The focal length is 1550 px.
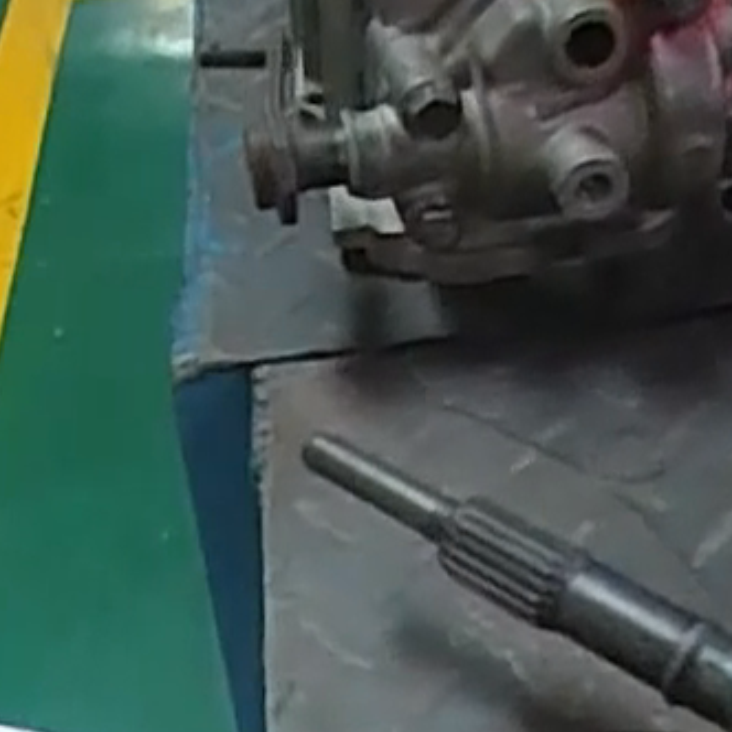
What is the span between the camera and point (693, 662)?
0.991 feet

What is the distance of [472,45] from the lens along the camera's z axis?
1.374 ft

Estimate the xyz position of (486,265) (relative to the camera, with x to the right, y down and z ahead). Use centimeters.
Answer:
(3.6, -3.0, 46.8)

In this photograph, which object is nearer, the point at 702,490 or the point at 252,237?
the point at 702,490

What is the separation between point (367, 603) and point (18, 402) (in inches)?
56.75

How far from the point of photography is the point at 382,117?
41.8 cm

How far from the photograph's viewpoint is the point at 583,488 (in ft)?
1.331

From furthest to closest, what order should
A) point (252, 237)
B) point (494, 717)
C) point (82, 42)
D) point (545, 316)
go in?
point (82, 42), point (252, 237), point (545, 316), point (494, 717)

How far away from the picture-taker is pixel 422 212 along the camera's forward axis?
16.91 inches

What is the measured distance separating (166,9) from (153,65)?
10.5cm

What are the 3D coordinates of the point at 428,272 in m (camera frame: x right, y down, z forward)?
(0.019, -0.029, 0.476)

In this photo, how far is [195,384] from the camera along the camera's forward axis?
46.2 centimetres

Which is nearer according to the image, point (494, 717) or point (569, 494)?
point (494, 717)

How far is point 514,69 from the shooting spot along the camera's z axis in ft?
1.353

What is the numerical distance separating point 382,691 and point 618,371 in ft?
0.401

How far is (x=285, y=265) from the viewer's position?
49.4cm

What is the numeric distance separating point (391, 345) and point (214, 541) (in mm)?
85

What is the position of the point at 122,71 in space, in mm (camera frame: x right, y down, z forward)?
(-356, -431, 2266)

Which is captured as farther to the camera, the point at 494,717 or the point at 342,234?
the point at 342,234

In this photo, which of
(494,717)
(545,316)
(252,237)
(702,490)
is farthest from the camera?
(252,237)

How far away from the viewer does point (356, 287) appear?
0.485m

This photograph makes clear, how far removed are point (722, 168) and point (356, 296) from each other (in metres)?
0.123
